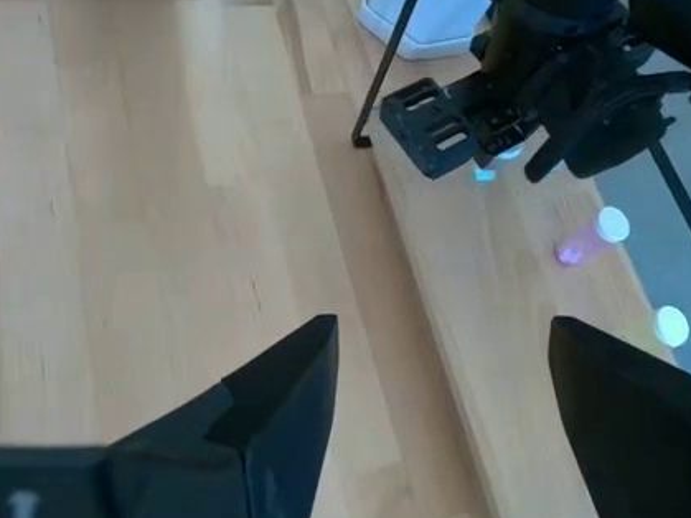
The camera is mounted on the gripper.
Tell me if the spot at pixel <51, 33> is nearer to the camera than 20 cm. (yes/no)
No
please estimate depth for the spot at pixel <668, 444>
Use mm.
Approximately 65 mm
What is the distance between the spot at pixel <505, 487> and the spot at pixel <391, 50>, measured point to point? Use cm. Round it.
Approximately 31 cm
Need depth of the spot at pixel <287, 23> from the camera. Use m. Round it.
Approximately 0.52 m
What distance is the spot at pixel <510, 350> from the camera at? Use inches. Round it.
Approximately 15 in
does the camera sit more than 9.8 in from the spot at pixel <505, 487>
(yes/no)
Yes
